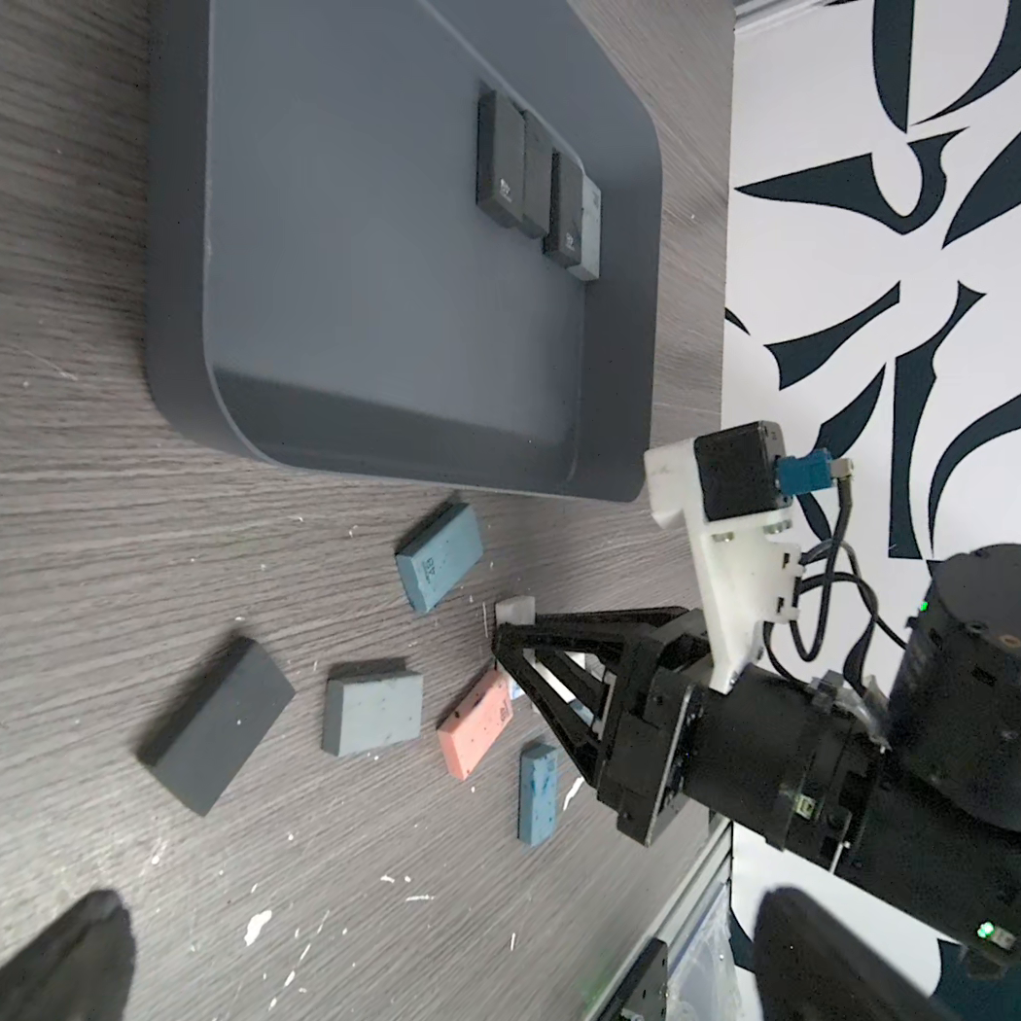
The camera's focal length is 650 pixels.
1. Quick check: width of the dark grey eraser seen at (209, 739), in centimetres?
Best guess: 2.6 cm.
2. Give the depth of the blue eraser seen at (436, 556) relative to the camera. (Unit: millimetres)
I'd estimate 272 mm.
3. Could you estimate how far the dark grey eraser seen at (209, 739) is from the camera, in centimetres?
Roughly 19.4 cm from the viewpoint.
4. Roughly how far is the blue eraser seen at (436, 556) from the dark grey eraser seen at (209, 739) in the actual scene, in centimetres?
It's about 11.6 cm.
